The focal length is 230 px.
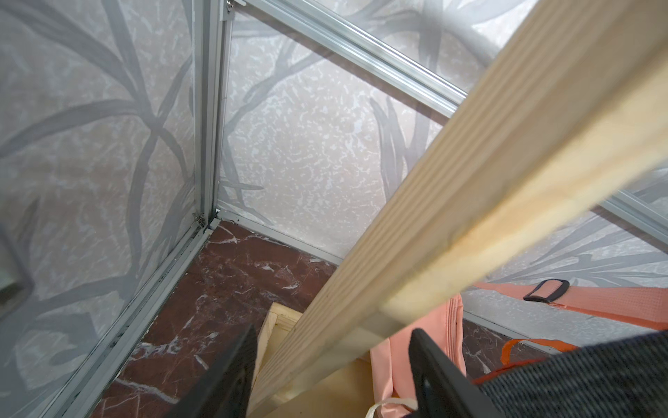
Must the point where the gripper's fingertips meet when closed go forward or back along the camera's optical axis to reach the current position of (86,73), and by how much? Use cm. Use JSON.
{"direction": "forward", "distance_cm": 10.1}

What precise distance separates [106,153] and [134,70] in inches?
3.35

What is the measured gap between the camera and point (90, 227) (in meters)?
0.260

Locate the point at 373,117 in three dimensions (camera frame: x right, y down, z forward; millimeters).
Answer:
(63, -130, 359)

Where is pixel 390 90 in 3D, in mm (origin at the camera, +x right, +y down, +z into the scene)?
(83, -157, 334)

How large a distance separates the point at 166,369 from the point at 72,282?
6.20 inches

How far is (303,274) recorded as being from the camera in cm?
49.8

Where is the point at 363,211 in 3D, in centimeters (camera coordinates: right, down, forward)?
(6.4, 0.8, 48.5)

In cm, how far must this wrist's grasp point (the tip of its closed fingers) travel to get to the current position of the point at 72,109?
27.2

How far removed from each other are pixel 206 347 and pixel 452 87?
494 millimetres

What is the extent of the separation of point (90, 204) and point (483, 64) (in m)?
0.483

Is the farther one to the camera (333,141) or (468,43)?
(333,141)

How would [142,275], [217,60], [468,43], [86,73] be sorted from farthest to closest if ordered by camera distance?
[142,275] > [217,60] > [468,43] > [86,73]

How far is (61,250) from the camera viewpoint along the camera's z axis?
0.236 metres

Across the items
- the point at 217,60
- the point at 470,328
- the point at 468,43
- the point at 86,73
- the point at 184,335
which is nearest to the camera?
the point at 86,73

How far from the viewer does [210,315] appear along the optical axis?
1.261ft

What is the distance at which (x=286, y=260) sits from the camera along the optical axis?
503 mm

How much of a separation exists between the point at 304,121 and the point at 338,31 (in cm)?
12.9

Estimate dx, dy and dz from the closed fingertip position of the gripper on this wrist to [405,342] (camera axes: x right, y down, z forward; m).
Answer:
(0.092, 0.107, 0.198)

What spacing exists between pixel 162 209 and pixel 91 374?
8.89 inches

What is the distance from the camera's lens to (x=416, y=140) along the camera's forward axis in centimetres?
37.3

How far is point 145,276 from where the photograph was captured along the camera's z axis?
1.343 ft

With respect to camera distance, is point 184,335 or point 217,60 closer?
point 217,60

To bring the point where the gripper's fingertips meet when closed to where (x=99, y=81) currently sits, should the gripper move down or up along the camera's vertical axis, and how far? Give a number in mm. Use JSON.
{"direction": "up", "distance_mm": 156}

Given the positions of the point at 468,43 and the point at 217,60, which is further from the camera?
the point at 217,60

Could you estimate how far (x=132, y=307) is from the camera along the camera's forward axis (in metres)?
0.386

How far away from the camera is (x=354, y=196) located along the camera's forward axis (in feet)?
1.521
